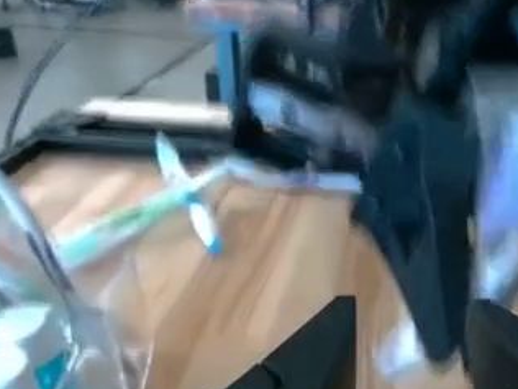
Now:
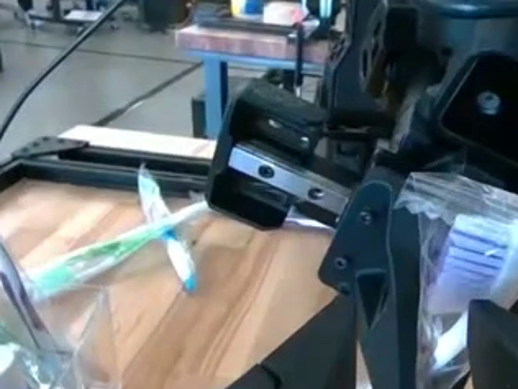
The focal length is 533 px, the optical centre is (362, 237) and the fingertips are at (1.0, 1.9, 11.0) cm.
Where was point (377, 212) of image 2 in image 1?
[410, 150]
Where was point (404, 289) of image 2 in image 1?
[442, 224]
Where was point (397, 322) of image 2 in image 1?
[438, 256]
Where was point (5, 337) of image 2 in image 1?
[36, 296]
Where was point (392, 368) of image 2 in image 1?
[434, 301]
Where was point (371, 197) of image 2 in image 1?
[402, 135]
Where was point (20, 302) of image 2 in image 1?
[48, 263]
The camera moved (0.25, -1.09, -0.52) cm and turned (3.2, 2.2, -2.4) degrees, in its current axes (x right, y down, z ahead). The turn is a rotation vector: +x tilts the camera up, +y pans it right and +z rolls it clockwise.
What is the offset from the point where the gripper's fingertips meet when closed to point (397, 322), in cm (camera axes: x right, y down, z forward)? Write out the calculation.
Same point in image 1: (438, 256)
Lens distortion: small
Without the rotation = (438, 256) rotated by (-3.2, -2.2, 2.4) degrees = (416, 288)
Disparity in y = 288 - 322 = -34 px
Pixels from centre = 288 - 237 = 51 px
Depth = (focal length * move down - pixels from centre * move ahead) / disparity = (533 * (-1.09) - 51 * (-0.52)) / (-34) = (-580.97 - (-26.52)) / (-34) = -554.45 / (-34) = 16.3 cm
Right of the camera = (x - centre x) * depth / focal length = (397 - 362) * 16.3 / 533 = 1.1 cm
Down from the camera = (y - centre y) * depth / focal length = (322 - 237) * 16.3 / 533 = 2.6 cm
From the fingertips = (right, down, depth) - fingertips = (1.1, 2.6, 16.3) - (1.0, 1.9, 11.0) = (0.1, 0.7, 5.3) cm
Between the fingers? no
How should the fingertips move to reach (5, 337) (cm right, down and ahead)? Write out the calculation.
Same point in image 1: (36, 296)
Lens distortion: small
Without the rotation = (36, 296) rotated by (-3.2, -2.2, 2.4) degrees = (2, 314)
Disparity in y = 314 - 337 = -23 px
Pixels from centre = 314 - 237 = 77 px
Depth = (focal length * move down - pixels from centre * move ahead) / disparity = (533 * (-1.09) - 77 * (-0.52)) / (-23) = (-580.97 - (-40.04)) / (-23) = -540.93 / (-23) = 23.5 cm
Right of the camera ~ -15.9 cm
Down from the camera ~ 4.4 cm
From the fingertips = (right, down, depth) - fingertips = (-15.9, 4.4, 23.5) - (1.0, 1.9, 11.0) = (-16.9, 2.5, 12.5) cm
Between the fingers? no
